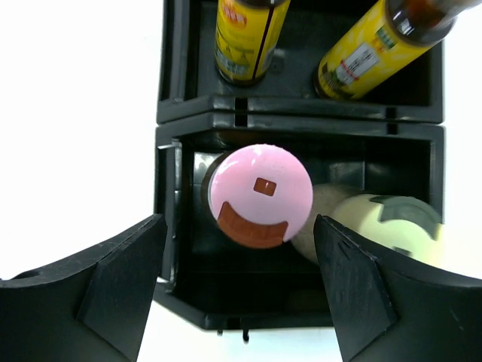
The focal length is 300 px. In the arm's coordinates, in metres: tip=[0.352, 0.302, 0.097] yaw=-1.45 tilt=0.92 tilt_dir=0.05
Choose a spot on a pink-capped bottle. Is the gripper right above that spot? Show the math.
Pink-capped bottle: at (261, 193)
Where the gripper would land: (238, 221)
Error right in the picture ≈ 0.009 m
Error up in the picture ≈ 0.013 m
Picture right, in the arm's axes = (cos(yaw), sin(yaw)) = (cos(-1.45), sin(-1.45)) = (0.121, -0.993)
Picture up, in the arm's axes = (-sin(yaw), cos(yaw)) = (0.993, 0.121)
Move = error right × picture right + error up × picture up = 0.009 × (0.121, -0.993) + 0.013 × (0.993, 0.121) = (0.014, -0.007) m
New position = tip + move = (0.352, 0.302) + (0.014, -0.007) = (0.366, 0.295) m
Length of the move = √(0.014² + (-0.007)²) = 0.016 m
Lined up (within 0.02 m)? 0.016 < 0.02, so yes
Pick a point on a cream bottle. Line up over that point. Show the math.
Cream bottle: at (392, 227)
Where the gripper would land: (238, 221)
Error right in the picture ≈ 0.069 m
Error up in the picture ≈ -0.002 m
Picture right, in the arm's axes = (cos(yaw), sin(yaw)) = (cos(-1.45), sin(-1.45)) = (0.121, -0.993)
Picture up, in the arm's axes = (-sin(yaw), cos(yaw)) = (0.993, 0.121)
Move = error right × picture right + error up × picture up = 0.069 × (0.121, -0.993) + (-0.002) × (0.993, 0.121) = (0.006, -0.069) m
New position = tip + move = (0.352, 0.302) + (0.006, -0.069) = (0.358, 0.233) m
Length of the move = √(0.006² + (-0.069)²) = 0.069 m
Lined up before the move (within 0.02 m)? 0.069 ≥ 0.02, so no
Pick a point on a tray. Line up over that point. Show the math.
Tray: at (187, 124)
Where the gripper would land: (238, 221)
Error right in the picture ≈ -0.029 m
Error up in the picture ≈ 0.055 m
Picture right, in the arm's axes = (cos(yaw), sin(yaw)) = (cos(-1.45), sin(-1.45)) = (0.121, -0.993)
Picture up, in the arm's axes = (-sin(yaw), cos(yaw)) = (0.993, 0.121)
Move = error right × picture right + error up × picture up = -0.029 × (0.121, -0.993) + 0.055 × (0.993, 0.121) = (0.051, 0.035) m
New position = tip + move = (0.352, 0.302) + (0.051, 0.035) = (0.403, 0.337) m
Length of the move = √(0.051² + 0.035²) = 0.062 m
Lined up before the move (within 0.02 m)? 0.062 ≥ 0.02, so no
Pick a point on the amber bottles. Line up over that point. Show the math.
Amber bottles: at (245, 34)
Where the gripper would land: (238, 221)
Error right in the picture ≈ 0.005 m
Error up in the picture ≈ 0.102 m
Picture right, in the arm's axes = (cos(yaw), sin(yaw)) = (cos(-1.45), sin(-1.45)) = (0.121, -0.993)
Picture up, in the arm's axes = (-sin(yaw), cos(yaw)) = (0.993, 0.121)
Move = error right × picture right + error up × picture up = 0.005 × (0.121, -0.993) + 0.102 × (0.993, 0.121) = (0.102, 0.007) m
New position = tip + move = (0.352, 0.302) + (0.102, 0.007) = (0.454, 0.309) m
Length of the move = √(0.102² + 0.007²) = 0.102 m
Lined up before the move (within 0.02 m)? 0.102 ≥ 0.02, so no
